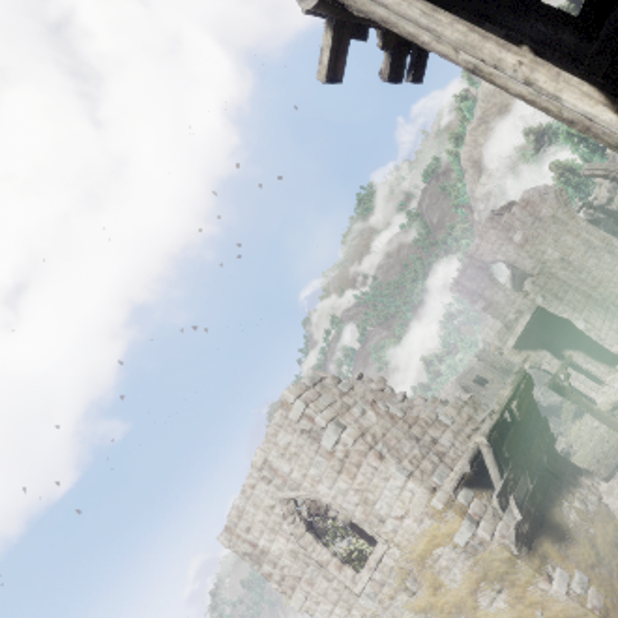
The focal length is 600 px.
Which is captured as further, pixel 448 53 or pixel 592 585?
pixel 592 585

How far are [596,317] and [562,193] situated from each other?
776 cm

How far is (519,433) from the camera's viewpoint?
16.8 metres

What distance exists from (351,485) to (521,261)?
953 inches

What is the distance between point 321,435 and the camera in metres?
16.7

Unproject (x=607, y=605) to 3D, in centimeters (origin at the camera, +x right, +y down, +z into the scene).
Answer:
(731, 714, 1424)

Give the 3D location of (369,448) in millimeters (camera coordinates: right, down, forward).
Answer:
(1749, 3664, 16230)

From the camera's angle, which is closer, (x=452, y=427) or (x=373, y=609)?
(x=373, y=609)

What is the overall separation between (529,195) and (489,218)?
277 centimetres

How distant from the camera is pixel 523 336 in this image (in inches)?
1344

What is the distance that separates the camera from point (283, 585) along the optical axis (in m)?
18.8

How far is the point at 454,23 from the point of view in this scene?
571 cm

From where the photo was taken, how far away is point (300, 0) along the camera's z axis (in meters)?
6.42

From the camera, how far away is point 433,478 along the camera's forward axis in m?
16.1

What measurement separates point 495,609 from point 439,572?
1.61 meters

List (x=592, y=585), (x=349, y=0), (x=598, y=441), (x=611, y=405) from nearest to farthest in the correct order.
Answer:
(x=349, y=0)
(x=592, y=585)
(x=611, y=405)
(x=598, y=441)

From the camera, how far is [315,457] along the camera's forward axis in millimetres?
17017

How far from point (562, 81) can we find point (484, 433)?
36.6 feet

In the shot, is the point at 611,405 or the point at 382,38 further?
the point at 611,405

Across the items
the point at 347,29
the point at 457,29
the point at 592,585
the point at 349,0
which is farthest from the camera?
the point at 592,585

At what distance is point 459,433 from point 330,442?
4.40 metres

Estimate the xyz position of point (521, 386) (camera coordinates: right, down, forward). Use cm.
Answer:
(675, 239, 1827)

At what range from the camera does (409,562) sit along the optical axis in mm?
16193
